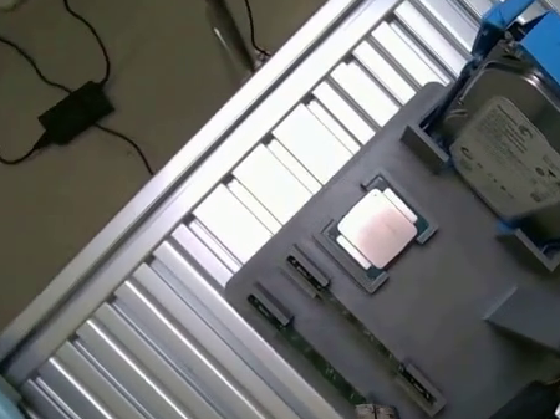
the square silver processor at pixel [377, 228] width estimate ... 4.8 cm.
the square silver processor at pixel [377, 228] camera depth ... 32.2 cm.
